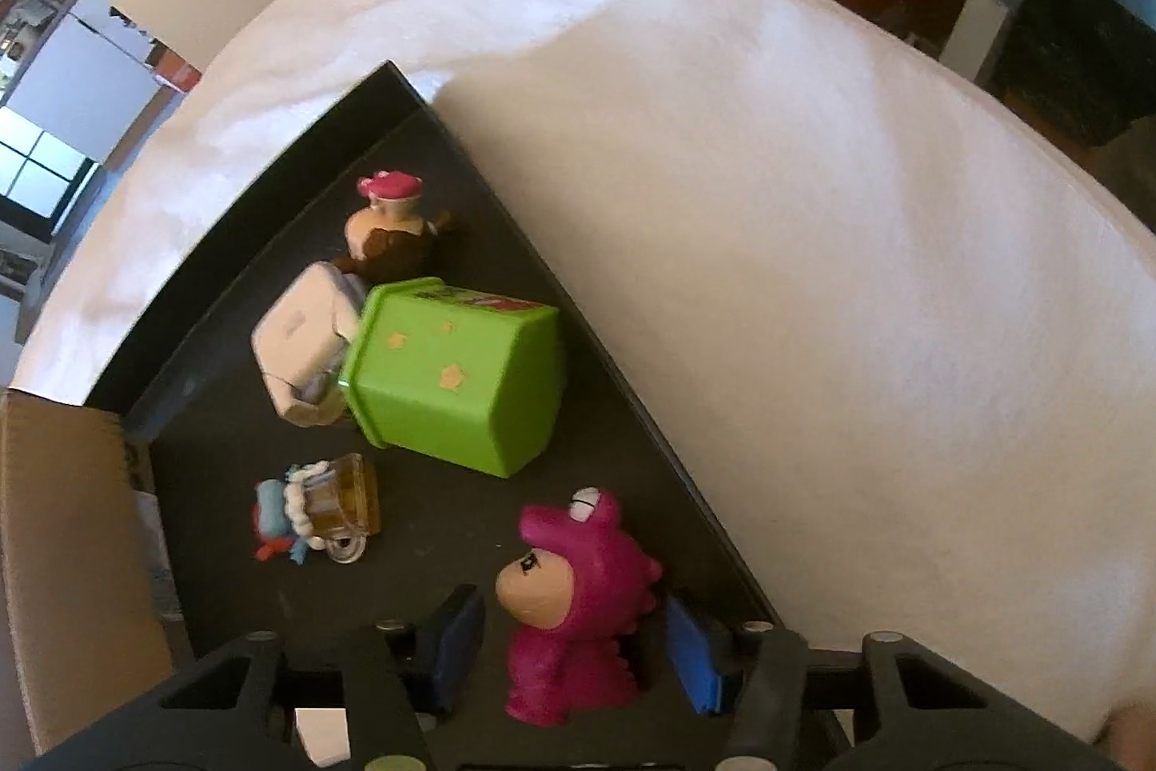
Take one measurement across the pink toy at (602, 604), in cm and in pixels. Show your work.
Actual size ≈ 3.7 cm
Edge pixels: (509, 612), (654, 600)
Apparent size = √((654 - 509)² + (612 - 600)²) = 145 px
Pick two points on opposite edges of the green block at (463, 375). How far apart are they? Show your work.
Actual size ≈ 6.0 cm
Edge pixels: (350, 348), (559, 399)
Apparent size = √((559 - 350)² + (399 - 348)²) = 215 px
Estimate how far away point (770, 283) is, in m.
0.153
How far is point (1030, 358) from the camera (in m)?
0.120
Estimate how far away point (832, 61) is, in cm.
15.8
